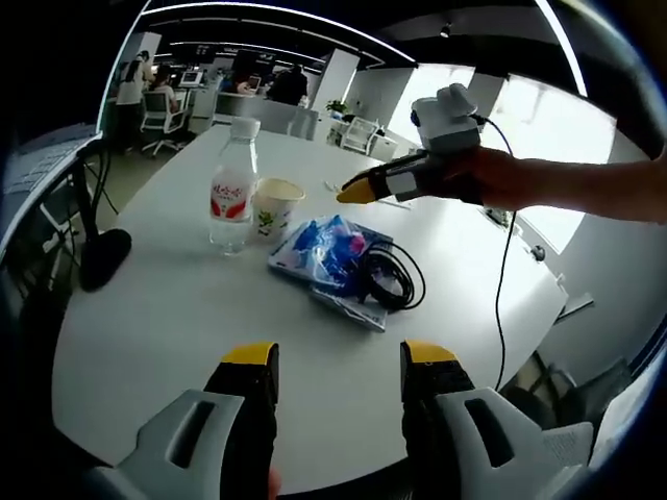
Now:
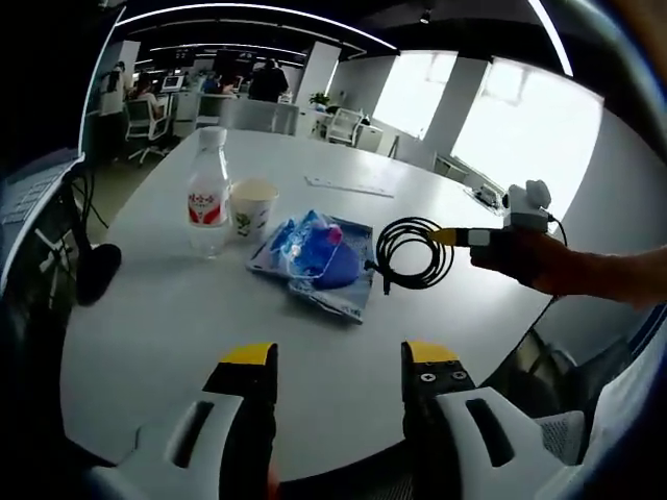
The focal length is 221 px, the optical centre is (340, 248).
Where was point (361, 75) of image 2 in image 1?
[378, 85]
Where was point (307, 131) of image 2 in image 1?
[324, 138]
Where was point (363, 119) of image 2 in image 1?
[378, 129]
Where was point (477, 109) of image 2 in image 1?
[492, 126]
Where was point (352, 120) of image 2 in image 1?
[367, 130]
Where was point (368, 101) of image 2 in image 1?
[384, 112]
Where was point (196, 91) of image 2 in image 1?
[214, 88]
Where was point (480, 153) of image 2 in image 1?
hidden
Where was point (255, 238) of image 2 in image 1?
[275, 238]
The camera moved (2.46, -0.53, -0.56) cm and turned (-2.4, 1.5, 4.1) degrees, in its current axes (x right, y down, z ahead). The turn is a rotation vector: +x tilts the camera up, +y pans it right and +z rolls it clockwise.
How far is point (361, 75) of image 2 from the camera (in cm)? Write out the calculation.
Match in image 1: (378, 85)
Lens distortion: too large to triangulate
Estimated depth ≈ 441.1 cm
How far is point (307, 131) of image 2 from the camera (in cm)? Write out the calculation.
Match in image 1: (324, 138)
Lens distortion: too large to triangulate
Estimated depth ≈ 297.7 cm
